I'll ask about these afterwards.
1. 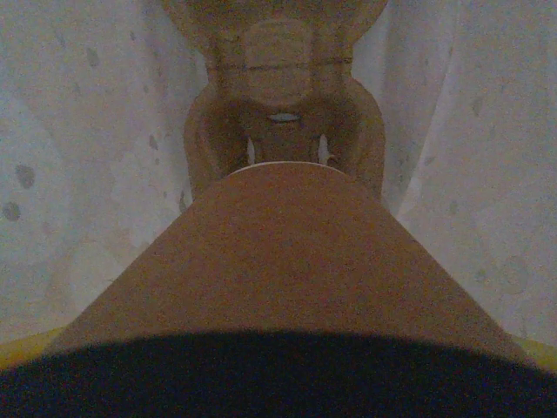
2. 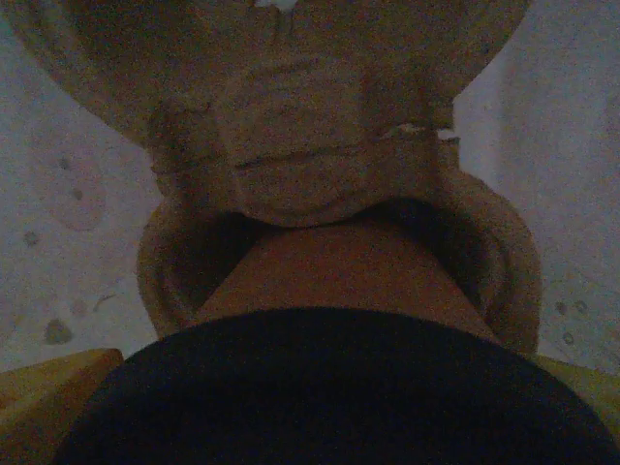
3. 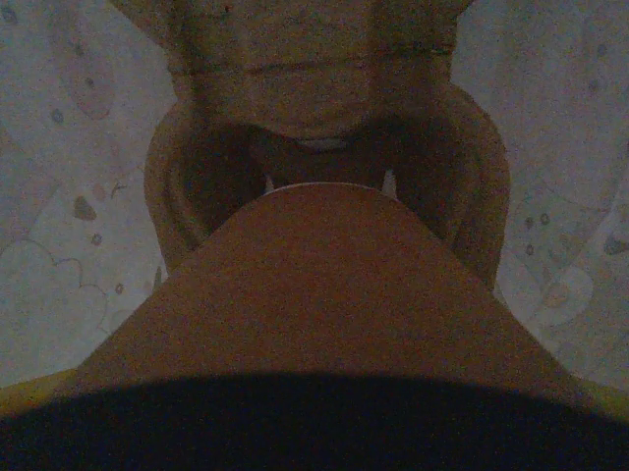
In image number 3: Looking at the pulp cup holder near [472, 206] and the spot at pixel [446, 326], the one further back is the pulp cup holder near [472, 206].
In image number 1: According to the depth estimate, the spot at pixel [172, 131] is 0.207 metres from the camera.
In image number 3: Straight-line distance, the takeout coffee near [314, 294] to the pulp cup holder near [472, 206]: 0.065 metres.
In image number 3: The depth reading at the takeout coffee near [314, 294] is 0.060 metres.
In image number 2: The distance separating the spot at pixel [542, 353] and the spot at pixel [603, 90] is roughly 0.110 metres.
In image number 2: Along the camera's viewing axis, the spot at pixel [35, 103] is 0.126 metres out.
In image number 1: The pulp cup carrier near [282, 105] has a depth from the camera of 0.182 metres.
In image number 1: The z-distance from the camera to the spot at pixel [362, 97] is 0.175 metres.
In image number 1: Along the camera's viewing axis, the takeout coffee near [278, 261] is 0.062 metres out.
